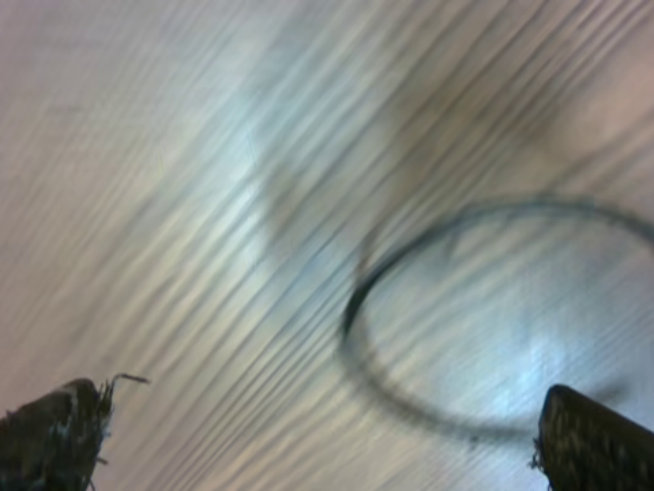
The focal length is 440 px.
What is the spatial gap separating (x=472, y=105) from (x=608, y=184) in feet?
0.22

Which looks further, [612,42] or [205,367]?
[205,367]

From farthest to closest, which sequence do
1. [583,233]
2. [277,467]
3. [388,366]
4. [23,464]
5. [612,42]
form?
[277,467], [388,366], [583,233], [612,42], [23,464]

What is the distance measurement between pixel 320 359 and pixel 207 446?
0.09 metres

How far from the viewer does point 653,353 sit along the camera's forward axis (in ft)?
0.68

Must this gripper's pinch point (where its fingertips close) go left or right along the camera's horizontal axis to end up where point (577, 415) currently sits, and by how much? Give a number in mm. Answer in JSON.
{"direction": "right", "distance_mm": 48}

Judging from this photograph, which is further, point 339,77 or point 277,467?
point 277,467

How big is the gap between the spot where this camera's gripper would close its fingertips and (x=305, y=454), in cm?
16.4

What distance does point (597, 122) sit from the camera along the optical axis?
0.590 ft

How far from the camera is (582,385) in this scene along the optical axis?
214 mm

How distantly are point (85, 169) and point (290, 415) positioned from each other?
0.16 metres

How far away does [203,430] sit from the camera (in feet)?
0.78

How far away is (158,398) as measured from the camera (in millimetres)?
235

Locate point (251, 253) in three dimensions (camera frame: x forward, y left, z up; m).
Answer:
(0.208, 0.035, -0.003)

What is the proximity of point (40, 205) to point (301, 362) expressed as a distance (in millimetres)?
147

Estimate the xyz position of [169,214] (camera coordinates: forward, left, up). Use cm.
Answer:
(20.5, 7.3, 1.4)

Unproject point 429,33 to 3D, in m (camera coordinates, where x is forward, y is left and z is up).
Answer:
(0.175, -0.041, 0.085)

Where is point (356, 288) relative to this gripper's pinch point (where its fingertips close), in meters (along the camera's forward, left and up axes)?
(0.114, -0.014, 0.014)

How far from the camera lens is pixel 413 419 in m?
0.23

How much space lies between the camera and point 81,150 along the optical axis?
20.0 cm

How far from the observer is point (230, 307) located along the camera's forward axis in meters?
0.22

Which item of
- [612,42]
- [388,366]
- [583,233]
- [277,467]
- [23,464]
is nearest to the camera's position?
[23,464]

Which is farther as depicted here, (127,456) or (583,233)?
(127,456)

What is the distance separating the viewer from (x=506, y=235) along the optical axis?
0.643ft

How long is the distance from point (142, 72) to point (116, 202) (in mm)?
60

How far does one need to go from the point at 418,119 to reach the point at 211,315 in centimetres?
13.4

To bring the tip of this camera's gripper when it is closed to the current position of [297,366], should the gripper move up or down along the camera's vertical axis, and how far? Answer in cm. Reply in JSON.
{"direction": "down", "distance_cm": 2.6}
